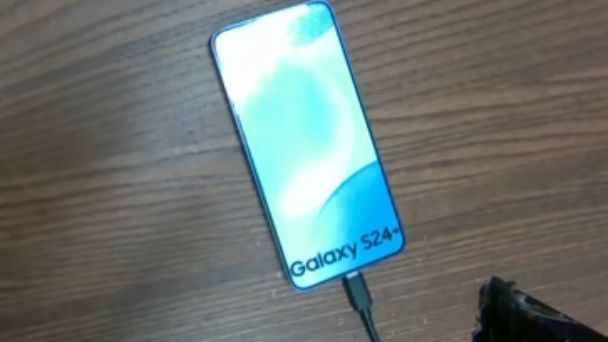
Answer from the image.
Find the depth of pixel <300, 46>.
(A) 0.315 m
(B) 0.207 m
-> (A) 0.315 m
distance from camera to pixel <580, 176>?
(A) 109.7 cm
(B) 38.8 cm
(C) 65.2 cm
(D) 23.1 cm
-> (B) 38.8 cm
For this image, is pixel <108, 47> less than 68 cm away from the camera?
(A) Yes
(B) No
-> (A) Yes
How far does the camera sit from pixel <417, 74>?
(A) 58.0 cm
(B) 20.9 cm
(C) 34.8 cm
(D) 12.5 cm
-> (C) 34.8 cm
